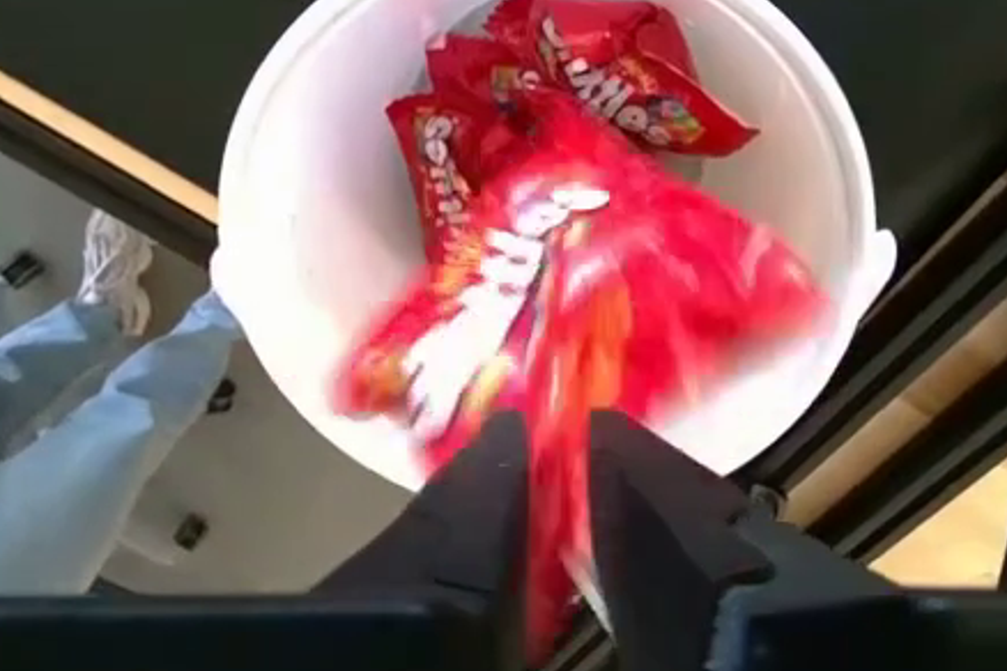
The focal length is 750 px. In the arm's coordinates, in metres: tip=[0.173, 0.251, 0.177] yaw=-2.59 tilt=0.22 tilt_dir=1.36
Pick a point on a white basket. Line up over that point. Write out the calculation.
White basket: at (297, 83)
Spot straight below the gripper: (606, 113)
Error right in the image ≈ -0.067 m
Error up in the image ≈ 0.032 m
Image right, in the arm's axes = (cos(yaw), sin(yaw)) = (cos(-2.59), sin(-2.59)) = (-0.852, -0.524)
Image up, in the arm's axes = (-sin(yaw), cos(yaw)) = (0.524, -0.852)
Move = error right × image right + error up × image up = -0.067 × (-0.852, -0.524) + 0.032 × (0.524, -0.852) = (0.074, 0.008) m
Target = tip + move = (0.173, 0.251) + (0.074, 0.008) = (0.247, 0.259) m
Length of the move = √(0.074² + 0.008²) = 0.074 m
Lined up to begin with (within 0.02 m)? 0.074 ≥ 0.02, so no
